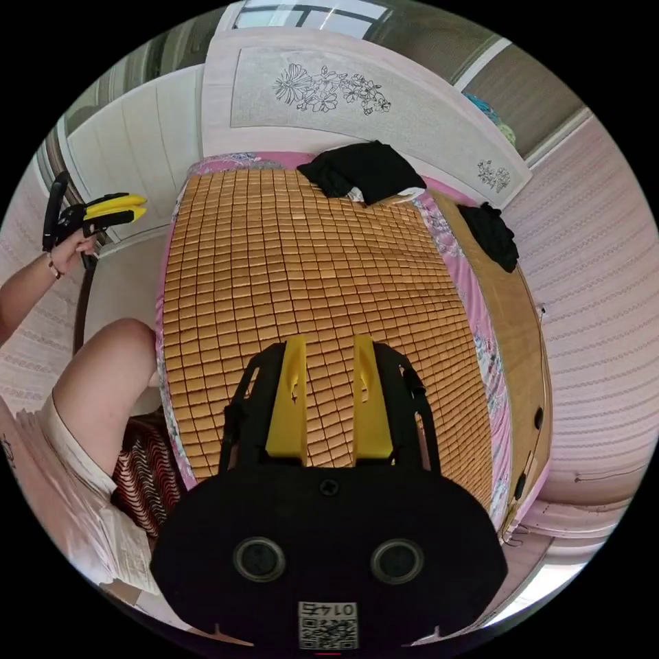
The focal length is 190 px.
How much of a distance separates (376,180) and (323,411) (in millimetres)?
702

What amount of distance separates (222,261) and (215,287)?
0.072 metres

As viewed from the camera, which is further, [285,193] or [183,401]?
[285,193]

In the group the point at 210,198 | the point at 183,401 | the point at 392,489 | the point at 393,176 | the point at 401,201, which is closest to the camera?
the point at 392,489

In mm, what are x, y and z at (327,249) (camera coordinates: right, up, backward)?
(-8, 233, -484)

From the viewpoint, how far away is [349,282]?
47.8 centimetres

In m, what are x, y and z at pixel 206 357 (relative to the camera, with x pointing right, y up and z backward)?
(-0.252, -0.041, -0.345)

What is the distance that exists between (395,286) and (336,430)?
1.333 ft

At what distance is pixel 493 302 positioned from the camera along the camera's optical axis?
703 mm

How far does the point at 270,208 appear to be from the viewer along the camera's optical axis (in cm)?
46.4

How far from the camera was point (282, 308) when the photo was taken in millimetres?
413

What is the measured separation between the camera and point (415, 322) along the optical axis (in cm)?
51.2

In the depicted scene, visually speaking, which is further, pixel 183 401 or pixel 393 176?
pixel 393 176

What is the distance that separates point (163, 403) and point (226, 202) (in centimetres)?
54.7

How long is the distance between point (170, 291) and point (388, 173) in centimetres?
74.2

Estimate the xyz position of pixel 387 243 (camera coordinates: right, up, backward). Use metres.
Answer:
(0.181, 0.298, -0.556)

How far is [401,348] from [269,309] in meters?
0.337

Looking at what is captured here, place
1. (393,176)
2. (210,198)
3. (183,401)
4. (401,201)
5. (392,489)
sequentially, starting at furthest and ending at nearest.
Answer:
(401,201) > (393,176) > (210,198) > (183,401) > (392,489)

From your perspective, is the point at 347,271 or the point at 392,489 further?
the point at 347,271

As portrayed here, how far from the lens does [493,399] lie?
56.9cm

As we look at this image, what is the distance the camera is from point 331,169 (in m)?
0.505

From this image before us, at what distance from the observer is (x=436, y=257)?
24.54 inches

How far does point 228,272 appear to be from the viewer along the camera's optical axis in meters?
0.394
